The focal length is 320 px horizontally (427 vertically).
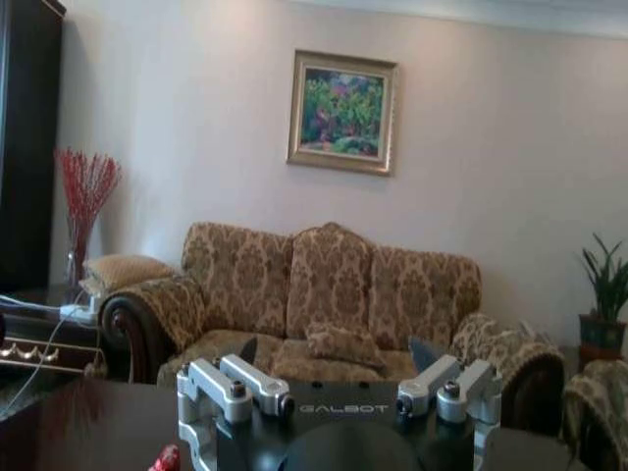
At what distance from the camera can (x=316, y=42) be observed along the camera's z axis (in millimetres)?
2468

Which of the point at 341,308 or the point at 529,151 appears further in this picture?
the point at 529,151

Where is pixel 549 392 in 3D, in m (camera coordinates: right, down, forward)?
(1.121, 0.556, 1.522)

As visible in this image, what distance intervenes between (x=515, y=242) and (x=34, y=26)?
3.72 metres

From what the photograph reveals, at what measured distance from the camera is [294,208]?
8.120 ft

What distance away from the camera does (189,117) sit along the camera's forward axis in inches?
97.02

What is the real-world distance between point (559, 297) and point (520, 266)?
0.36m

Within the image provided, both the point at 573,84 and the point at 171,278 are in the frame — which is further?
the point at 573,84

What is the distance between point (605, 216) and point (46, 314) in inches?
150.79

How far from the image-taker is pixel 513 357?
5.062ft

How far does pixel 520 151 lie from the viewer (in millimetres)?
2479

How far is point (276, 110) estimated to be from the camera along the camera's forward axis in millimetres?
2471

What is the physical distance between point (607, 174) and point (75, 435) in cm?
345.4

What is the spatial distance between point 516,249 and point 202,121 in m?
2.56

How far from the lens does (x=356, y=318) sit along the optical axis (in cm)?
212.2

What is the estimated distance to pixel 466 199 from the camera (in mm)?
2477

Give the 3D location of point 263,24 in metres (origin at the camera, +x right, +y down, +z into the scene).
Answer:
(-0.416, -1.257, 2.463)

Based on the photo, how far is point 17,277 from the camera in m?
2.19

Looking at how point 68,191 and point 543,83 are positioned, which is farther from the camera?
point 543,83

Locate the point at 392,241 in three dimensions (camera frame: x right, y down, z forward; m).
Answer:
(0.581, 0.011, 2.469)

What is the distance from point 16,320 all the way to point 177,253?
98.6cm
